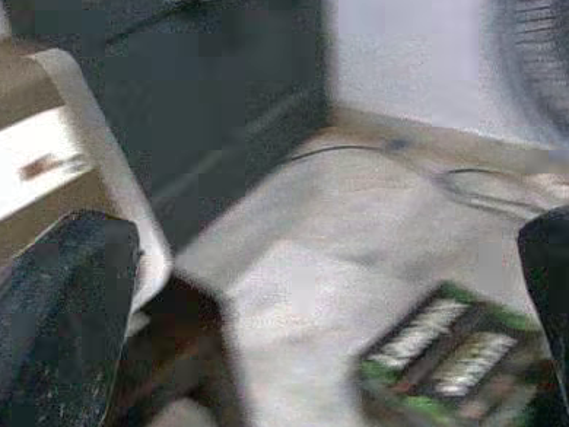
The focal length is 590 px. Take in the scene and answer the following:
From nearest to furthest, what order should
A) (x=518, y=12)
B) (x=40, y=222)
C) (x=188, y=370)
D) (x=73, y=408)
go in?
(x=73, y=408)
(x=40, y=222)
(x=518, y=12)
(x=188, y=370)

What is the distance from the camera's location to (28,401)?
64 millimetres

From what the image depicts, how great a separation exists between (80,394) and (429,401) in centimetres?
76.7

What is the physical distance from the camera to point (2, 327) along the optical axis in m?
0.06

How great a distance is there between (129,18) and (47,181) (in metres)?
0.68

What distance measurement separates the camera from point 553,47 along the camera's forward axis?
459 millimetres

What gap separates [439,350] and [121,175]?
1.851 feet

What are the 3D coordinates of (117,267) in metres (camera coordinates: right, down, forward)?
(-0.025, 0.008, 0.089)

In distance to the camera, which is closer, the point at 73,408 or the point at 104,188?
the point at 73,408

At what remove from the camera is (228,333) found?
594mm

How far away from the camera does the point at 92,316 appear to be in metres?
0.08

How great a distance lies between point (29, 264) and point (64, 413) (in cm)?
1.8

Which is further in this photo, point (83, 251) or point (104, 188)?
point (104, 188)

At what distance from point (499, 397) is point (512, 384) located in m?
0.03

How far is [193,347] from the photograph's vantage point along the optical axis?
0.54m

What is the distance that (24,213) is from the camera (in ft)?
1.26

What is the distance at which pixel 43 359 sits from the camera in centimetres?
6.6

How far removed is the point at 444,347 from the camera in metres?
0.84

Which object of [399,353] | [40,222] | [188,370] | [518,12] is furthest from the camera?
[399,353]

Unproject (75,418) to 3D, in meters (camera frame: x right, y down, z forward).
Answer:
(-0.026, 0.026, 0.076)

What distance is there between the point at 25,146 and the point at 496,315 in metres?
0.70

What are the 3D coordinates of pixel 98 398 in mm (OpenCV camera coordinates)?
(-26, 26, 85)

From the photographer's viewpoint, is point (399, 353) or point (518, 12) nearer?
point (518, 12)
